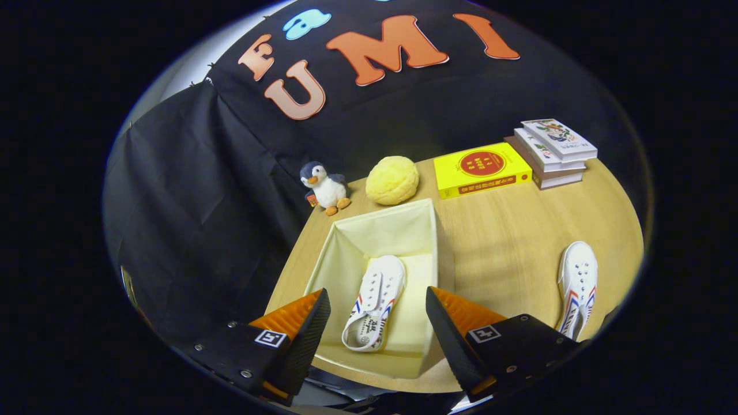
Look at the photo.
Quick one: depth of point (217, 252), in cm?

approx. 65.8 centimeters

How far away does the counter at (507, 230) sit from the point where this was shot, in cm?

approx. 32.3 centimeters

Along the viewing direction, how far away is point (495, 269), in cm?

approx. 28.3 centimeters

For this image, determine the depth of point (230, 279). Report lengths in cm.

approx. 66.9 centimeters

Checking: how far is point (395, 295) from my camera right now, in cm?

approx. 31.9 centimeters

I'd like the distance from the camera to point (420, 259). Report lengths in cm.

approx. 38.2 centimeters

